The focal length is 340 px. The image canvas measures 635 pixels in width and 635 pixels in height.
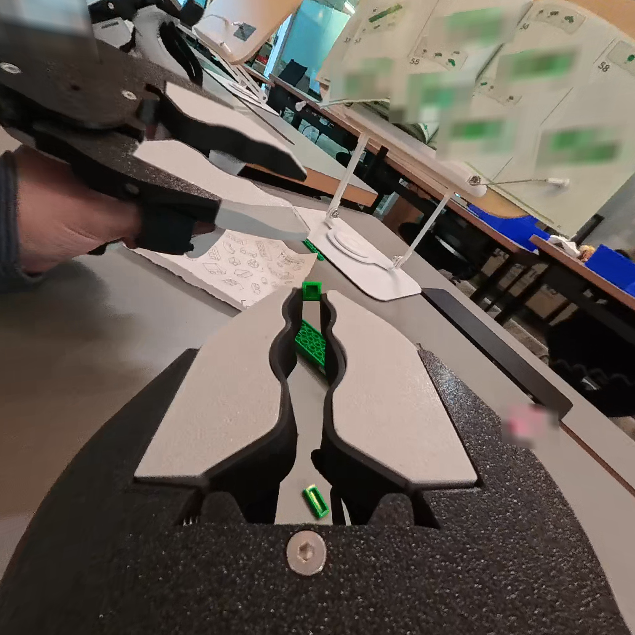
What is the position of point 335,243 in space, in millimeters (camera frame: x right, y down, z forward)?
(26, -108, 496)

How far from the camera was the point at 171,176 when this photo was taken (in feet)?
0.484

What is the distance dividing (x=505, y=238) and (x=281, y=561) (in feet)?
5.878

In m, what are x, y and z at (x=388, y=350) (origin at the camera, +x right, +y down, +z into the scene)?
(0.020, 0.009, 0.095)

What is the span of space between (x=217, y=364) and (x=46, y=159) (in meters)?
0.150

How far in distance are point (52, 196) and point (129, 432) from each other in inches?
5.68

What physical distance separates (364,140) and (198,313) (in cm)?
37.5

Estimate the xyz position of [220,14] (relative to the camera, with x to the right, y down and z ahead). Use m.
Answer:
(-0.260, -0.805, 0.898)

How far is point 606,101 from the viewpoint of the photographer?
0.358 m

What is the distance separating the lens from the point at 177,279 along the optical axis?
0.880 ft

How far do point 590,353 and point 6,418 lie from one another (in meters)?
1.897

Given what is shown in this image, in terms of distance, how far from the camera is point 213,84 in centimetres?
85.2

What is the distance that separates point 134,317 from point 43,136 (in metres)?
0.114

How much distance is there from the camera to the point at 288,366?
0.104 m

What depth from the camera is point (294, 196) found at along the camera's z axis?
0.601 m

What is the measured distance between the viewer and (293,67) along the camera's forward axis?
410.9cm

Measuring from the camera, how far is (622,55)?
34.9 centimetres

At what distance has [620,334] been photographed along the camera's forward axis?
52.80 inches
